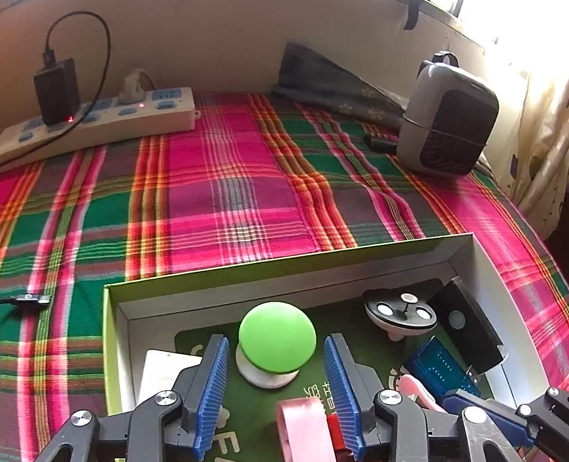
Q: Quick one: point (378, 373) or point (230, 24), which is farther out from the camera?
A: point (230, 24)
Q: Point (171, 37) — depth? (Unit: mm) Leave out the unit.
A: 289
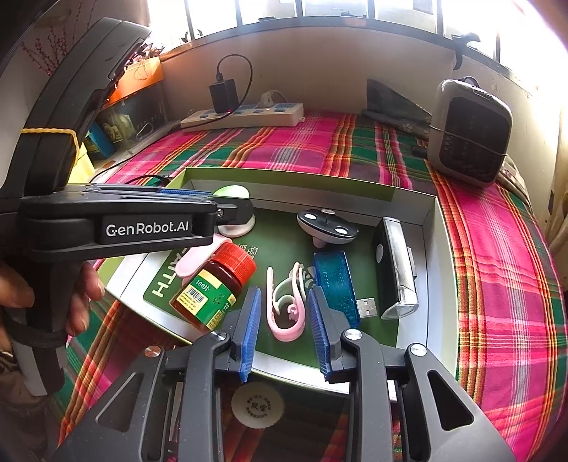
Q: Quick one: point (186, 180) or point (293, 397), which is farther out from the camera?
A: point (186, 180)
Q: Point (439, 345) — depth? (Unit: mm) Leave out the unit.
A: 92
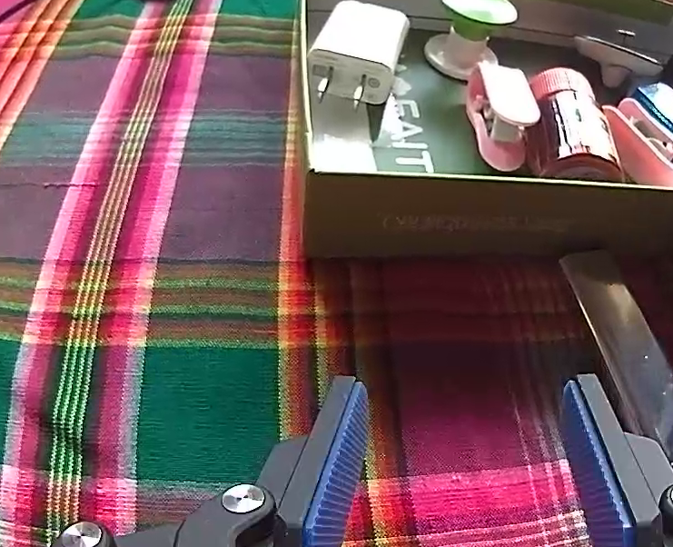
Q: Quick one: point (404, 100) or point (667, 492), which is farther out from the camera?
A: point (404, 100)
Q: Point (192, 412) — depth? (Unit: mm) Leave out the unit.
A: 138
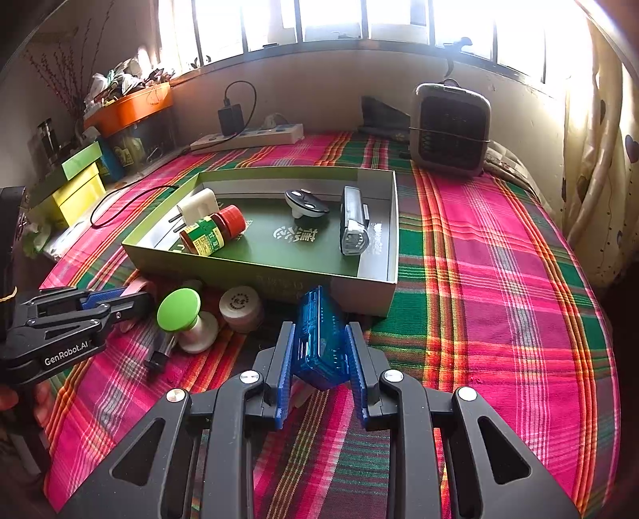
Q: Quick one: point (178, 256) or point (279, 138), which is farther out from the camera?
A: point (279, 138)
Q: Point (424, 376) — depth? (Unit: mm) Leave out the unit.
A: 124
